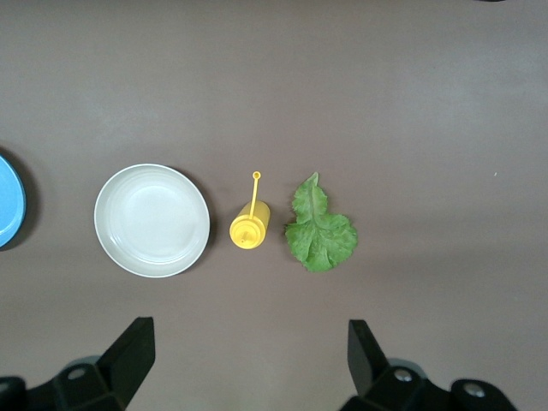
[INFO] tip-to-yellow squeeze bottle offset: Left: 0.022 m, up: 0.002 m and forward: 0.269 m.
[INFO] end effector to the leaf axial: 0.407 m.
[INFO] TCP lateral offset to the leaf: Right: 0.094 m.
